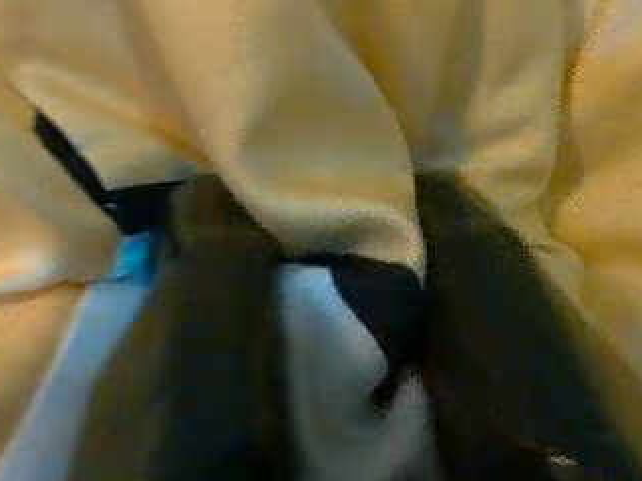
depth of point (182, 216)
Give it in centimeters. 8.4
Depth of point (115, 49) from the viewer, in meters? 0.083
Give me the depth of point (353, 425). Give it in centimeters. 7.5
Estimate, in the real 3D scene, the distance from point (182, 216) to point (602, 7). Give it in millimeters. 52
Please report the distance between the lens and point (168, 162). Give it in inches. 3.5
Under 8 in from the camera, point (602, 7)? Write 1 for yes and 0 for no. 1
